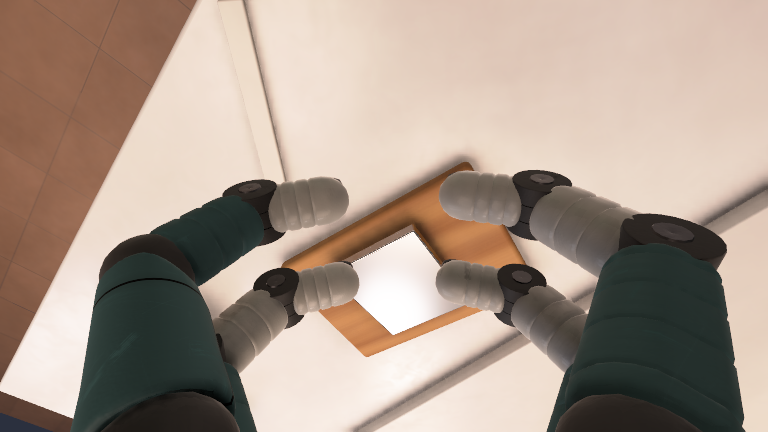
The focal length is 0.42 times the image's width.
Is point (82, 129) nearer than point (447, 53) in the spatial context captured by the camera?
No

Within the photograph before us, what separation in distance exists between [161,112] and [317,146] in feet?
0.455

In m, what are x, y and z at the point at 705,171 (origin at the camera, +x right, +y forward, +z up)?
(0.297, 0.311, 0.041)

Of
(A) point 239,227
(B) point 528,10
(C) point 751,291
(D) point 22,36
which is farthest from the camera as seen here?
(D) point 22,36

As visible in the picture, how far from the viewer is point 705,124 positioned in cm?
28.9

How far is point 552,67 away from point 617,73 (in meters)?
0.053

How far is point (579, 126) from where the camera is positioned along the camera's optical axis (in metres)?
0.293

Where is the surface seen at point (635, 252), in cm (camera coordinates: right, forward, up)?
(5.1, 6.8, -0.7)

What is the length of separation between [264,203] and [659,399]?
0.094 metres

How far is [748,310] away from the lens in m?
0.367

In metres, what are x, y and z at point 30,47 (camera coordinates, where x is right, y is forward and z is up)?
(-1.150, 1.092, 0.548)

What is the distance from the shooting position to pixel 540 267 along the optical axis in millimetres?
372

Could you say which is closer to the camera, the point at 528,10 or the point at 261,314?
the point at 261,314

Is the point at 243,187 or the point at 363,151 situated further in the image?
the point at 363,151

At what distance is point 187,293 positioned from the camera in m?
0.065

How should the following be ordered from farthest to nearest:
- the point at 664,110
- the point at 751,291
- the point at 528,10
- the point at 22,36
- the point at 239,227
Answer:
the point at 22,36
the point at 751,291
the point at 664,110
the point at 528,10
the point at 239,227

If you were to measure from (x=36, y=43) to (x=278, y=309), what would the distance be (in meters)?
1.573

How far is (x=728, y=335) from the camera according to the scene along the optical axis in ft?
0.166

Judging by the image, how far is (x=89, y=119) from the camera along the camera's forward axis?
3.961 feet

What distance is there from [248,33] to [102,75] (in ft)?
4.125

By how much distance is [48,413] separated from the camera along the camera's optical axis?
7.278 ft

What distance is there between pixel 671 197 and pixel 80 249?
2.048 feet

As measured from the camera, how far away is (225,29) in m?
0.257
